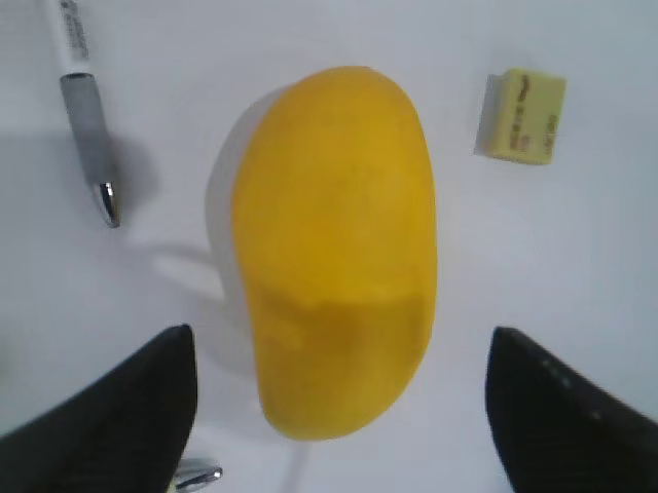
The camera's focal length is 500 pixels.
Operator: During a right-to-left gripper sweep in the camera's view, is the yellow eraser reached before or after the gripper's present spot?
Robot: Before.
Operator: If this photo is mirrored horizontally, which side of the mango will the yellow eraser be on, left or right?
Robot: Left.
Operator: With pixel rows counted downward from the top edge, which has the smaller row number, the yellow eraser or the mango?
Robot: The yellow eraser.
